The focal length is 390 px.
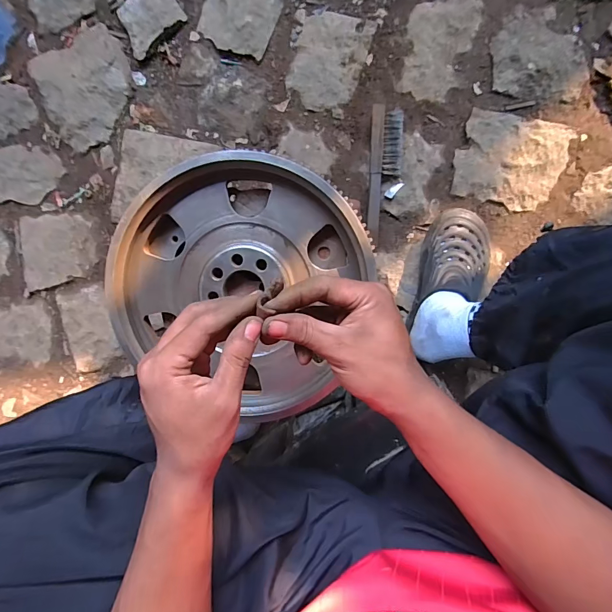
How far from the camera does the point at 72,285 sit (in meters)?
0.779

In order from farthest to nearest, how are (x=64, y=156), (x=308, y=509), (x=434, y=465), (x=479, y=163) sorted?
(x=64, y=156)
(x=479, y=163)
(x=308, y=509)
(x=434, y=465)

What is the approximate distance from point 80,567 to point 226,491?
0.134 m

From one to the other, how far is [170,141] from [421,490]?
71.2 cm

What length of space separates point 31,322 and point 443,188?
0.851 metres

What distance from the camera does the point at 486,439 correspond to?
290 mm

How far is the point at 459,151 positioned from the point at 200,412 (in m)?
0.647

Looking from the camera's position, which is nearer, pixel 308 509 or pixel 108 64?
pixel 308 509

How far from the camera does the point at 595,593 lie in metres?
0.266

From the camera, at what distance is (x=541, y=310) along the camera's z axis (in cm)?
42.2

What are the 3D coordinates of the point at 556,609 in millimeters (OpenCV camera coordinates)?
(185, 224, 287)

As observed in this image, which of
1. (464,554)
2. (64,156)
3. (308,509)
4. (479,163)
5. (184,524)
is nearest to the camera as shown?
(184,524)

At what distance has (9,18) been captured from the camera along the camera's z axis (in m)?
0.735

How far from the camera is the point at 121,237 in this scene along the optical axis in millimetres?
440

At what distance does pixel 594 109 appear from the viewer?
663 mm

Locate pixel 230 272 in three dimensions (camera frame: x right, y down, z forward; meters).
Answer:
(-0.091, -0.040, 0.466)

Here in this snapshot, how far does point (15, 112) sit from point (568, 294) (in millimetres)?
989

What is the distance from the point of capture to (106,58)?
733 millimetres

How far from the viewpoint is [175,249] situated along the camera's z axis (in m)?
0.490

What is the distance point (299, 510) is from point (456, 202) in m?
0.578

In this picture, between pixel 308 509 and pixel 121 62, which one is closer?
pixel 308 509

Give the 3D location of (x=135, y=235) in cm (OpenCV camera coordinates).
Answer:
(-20.0, -8.3, 45.6)

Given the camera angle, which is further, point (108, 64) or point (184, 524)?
point (108, 64)
